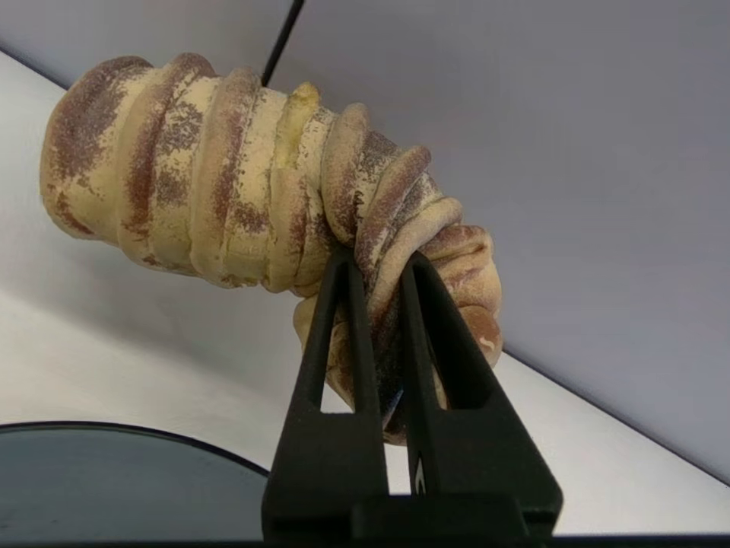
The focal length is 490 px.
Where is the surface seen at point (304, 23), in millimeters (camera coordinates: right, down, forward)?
(-20, -81, 159)

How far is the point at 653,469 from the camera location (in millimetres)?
279

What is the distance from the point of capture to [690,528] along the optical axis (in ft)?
0.893

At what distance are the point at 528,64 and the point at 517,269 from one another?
0.304ft

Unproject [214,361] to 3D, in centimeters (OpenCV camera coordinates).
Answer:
(-5.7, 3.3, 18.3)

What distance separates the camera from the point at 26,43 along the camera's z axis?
0.628 ft

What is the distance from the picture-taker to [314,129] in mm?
109

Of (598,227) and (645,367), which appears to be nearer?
(598,227)

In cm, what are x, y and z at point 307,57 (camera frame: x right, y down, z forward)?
(-2.0, -7.4, 16.7)

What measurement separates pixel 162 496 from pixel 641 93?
0.596ft

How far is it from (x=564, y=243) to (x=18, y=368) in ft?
0.657

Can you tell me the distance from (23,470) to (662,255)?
220 mm

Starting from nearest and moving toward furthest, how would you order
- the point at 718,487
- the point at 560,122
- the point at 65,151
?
the point at 65,151 → the point at 560,122 → the point at 718,487

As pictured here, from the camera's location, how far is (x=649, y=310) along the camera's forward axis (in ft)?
0.701

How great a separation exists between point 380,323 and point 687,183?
125 mm

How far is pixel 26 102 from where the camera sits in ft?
0.631

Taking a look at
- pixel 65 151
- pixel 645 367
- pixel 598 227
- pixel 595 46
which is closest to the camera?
pixel 65 151

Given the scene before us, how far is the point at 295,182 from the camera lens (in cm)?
10.5

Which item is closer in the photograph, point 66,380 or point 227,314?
point 66,380

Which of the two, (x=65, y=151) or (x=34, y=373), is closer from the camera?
(x=65, y=151)

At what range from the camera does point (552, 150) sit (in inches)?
6.65

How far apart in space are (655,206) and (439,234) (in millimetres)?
101

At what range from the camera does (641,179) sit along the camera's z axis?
16.8cm
